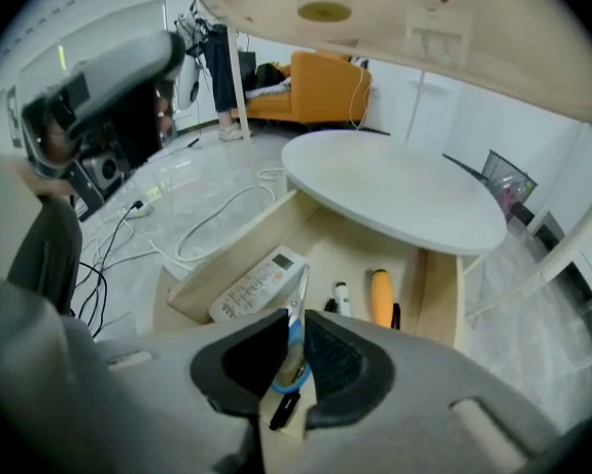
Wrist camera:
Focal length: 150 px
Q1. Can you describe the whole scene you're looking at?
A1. Your dark gripper jaws are over a light wooden drawer with a white remote-like device, blue-handled scissors, pens and something with an orange handle in it. A round white tabletop sits just beyond the drawer. Behind that are a shiny grey floor with loose cables, an orange armchair and a person's legs.

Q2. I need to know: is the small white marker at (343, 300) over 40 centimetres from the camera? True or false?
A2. False

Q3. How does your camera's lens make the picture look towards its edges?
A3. Curved, with dark corners

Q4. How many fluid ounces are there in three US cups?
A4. 24 fluid ounces

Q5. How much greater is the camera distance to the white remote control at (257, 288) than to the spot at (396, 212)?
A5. ~4.5 centimetres

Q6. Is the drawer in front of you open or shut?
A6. It's open.

